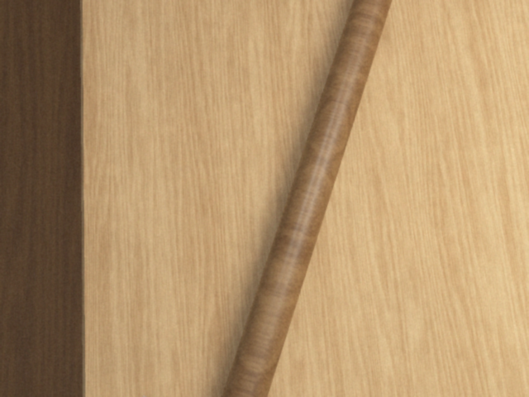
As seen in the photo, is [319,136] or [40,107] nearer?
[319,136]

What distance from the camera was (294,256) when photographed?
552 mm

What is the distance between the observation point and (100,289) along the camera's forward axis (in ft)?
1.876

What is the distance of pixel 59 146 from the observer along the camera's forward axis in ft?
4.316

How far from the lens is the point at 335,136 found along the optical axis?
1.904 ft

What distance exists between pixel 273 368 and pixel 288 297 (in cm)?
4.2

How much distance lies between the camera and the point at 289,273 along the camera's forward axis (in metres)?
0.549

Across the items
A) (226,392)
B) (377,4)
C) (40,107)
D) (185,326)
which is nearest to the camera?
(226,392)

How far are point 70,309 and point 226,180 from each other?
2.278 ft

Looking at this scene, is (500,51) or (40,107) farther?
(40,107)

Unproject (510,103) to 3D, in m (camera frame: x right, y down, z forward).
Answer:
(0.161, -0.062, 0.615)

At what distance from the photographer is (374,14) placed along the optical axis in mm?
611

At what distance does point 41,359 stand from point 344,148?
747 mm

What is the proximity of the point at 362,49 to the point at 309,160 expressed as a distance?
85 mm

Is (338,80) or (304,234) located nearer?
(304,234)

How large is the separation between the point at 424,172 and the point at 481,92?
2.76 inches

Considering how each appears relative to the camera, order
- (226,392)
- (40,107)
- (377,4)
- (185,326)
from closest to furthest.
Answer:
(226,392), (185,326), (377,4), (40,107)

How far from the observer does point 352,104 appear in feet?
1.939

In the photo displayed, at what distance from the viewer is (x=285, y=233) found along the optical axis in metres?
0.559

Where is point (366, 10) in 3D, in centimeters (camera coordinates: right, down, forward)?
(6.6, -12.2, 61.1)

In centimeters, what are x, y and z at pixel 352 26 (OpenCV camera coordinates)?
(5.7, -11.1, 60.9)

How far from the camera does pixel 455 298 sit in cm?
56.9
